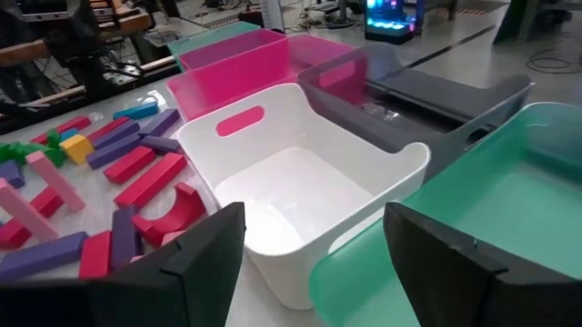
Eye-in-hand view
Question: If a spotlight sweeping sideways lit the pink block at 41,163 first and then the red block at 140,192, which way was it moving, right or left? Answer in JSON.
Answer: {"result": "right"}

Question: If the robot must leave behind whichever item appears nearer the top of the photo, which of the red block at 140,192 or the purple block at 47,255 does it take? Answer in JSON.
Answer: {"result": "the purple block"}

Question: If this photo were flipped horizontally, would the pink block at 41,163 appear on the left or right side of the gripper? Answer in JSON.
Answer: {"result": "right"}

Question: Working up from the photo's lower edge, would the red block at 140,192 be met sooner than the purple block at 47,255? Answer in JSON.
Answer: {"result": "no"}

